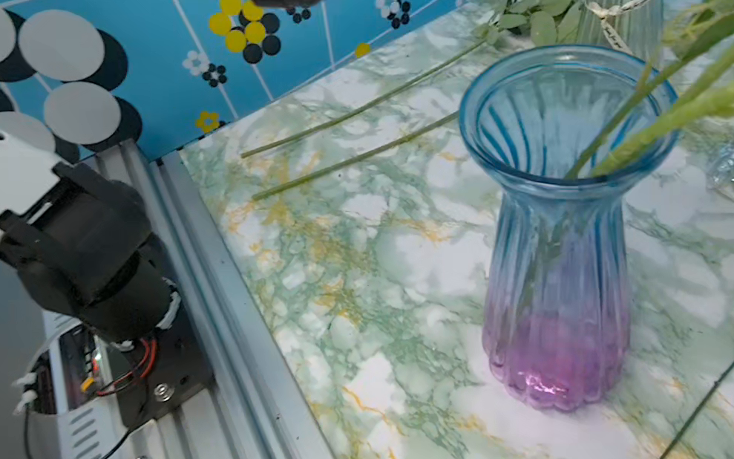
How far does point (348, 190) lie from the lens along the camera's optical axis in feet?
1.834

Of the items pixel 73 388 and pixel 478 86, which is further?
pixel 73 388

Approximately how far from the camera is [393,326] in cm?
43.3

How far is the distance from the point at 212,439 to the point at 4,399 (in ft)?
0.663

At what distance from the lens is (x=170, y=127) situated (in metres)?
0.728

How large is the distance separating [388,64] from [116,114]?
36.1 centimetres

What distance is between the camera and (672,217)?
0.435 metres

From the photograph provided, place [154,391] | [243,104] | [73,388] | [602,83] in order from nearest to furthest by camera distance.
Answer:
[602,83] → [154,391] → [73,388] → [243,104]

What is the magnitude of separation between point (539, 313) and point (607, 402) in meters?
0.131

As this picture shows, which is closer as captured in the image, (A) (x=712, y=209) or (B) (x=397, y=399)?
(B) (x=397, y=399)

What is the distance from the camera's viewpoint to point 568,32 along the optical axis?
0.563 metres

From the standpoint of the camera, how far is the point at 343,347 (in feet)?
1.412

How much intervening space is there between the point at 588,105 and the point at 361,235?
11.57 inches

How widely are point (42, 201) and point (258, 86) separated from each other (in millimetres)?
424

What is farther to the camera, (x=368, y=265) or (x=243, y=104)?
(x=243, y=104)

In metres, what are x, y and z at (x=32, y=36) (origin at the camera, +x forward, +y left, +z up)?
(0.602, 0.362, 0.200)

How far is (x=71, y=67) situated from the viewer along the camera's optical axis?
636 mm

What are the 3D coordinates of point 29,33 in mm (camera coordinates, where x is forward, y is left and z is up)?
(600, 364, 202)

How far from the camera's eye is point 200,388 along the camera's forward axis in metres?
0.433

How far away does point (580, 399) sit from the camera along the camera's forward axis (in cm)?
31.7

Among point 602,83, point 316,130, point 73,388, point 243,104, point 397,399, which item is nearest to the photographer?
point 602,83

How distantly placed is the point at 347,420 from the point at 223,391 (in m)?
0.111

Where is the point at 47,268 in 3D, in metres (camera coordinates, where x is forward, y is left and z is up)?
(0.381, 0.216, -0.024)
